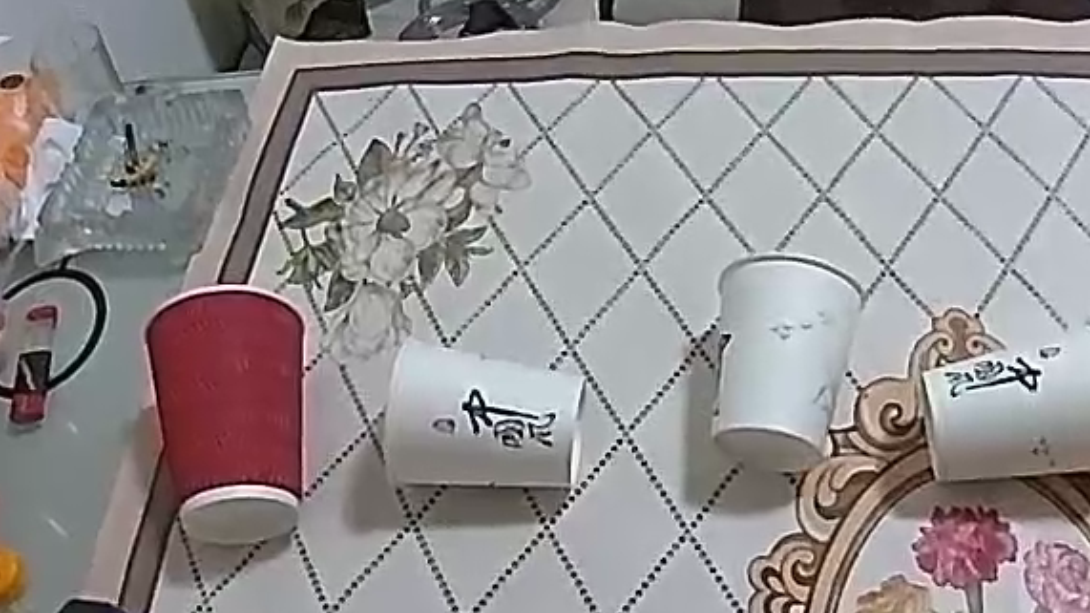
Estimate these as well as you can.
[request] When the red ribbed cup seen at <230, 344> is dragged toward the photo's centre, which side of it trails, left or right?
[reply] left
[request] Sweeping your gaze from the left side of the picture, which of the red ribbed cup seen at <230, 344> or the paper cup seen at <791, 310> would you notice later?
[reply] the paper cup
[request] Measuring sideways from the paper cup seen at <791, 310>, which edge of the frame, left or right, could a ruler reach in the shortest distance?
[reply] right
